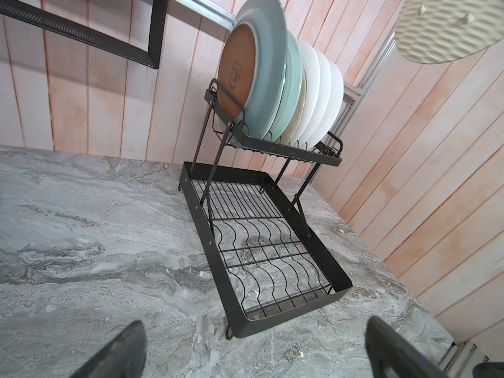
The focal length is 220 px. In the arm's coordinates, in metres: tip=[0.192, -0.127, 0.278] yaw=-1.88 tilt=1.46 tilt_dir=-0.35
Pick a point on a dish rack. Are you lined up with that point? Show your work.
Dish rack: pixel (278, 274)
Going straight down, the gripper lands: below the picture
Error right in the picture ≈ 0.166 m
Error up in the picture ≈ 0.290 m
Picture right, in the arm's axes = (cos(yaw), sin(yaw)) = (cos(-1.88), sin(-1.88)) = (-0.304, -0.953)
Picture up, in the arm's axes = (-sin(yaw), cos(yaw)) = (0.953, -0.304)
Move = error right * picture right + error up * picture up = 0.166 * (-0.304, -0.953) + 0.290 * (0.953, -0.304) = (0.226, -0.246) m
Target = tip + move = (0.192, -0.127) + (0.226, -0.246) = (0.418, -0.373) m
Length of the move = sqrt(0.226^2 + (-0.246)^2) = 0.334 m
Lined up (within 0.02 m)? 0.334 >= 0.02, so no
